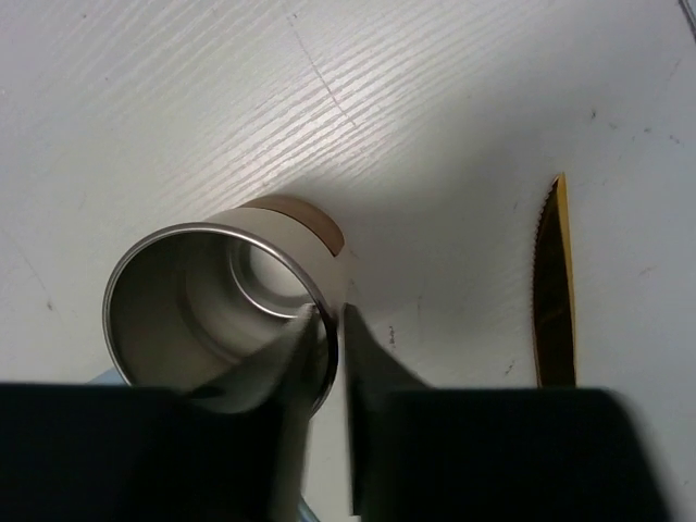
how far behind the cup at [186, 294], depth-wise, is point [57, 177] (centimeters)? Digits only. -> 3.6
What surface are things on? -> A white, wood-grained tabletop
Quick one: the knife at [556, 294] or point [442, 394], which is farther out from the camera? -> knife at [556, 294]
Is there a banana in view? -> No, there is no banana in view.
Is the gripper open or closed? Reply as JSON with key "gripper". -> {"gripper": "nearly closed"}
For this image, determine the depth of point [487, 134]. I need it in centimeters. Digits only. -> 18.1
